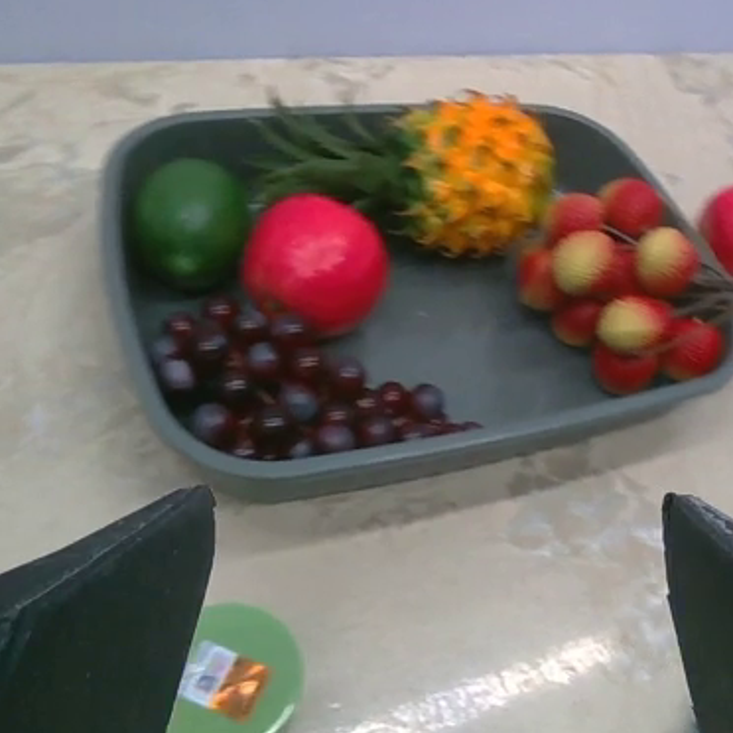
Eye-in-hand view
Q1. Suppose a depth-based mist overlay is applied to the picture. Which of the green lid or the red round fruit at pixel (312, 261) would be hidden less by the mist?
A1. The green lid

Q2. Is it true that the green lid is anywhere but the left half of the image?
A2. No

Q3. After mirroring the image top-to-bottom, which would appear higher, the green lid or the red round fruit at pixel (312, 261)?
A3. The green lid

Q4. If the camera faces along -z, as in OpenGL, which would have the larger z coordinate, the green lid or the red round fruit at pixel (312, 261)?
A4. The green lid

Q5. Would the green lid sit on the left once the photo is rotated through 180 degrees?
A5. No

